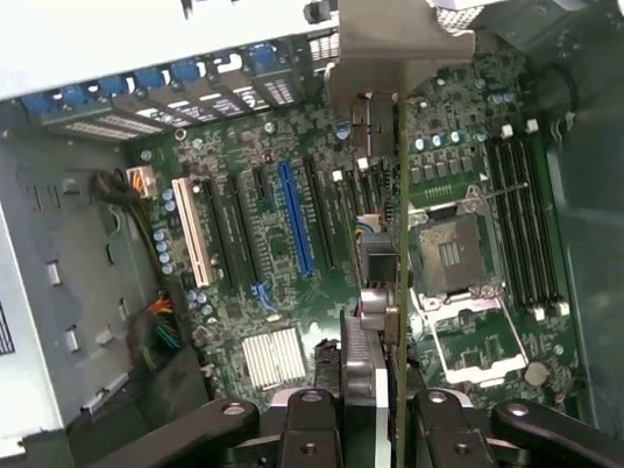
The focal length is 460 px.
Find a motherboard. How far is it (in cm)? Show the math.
Location: (268, 210)
Opposite edges: (188, 316), (553, 216)
Apparent size = √((553 − 188)² + (316 − 216)²) = 378 px
Real size ≈ 30.7 cm
Distance = focal length × real size / apparent size = 460 × 30.7 / 378 = 37.4 cm
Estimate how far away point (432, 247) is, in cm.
37.0
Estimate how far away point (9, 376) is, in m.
0.226
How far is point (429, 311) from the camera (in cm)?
37.0
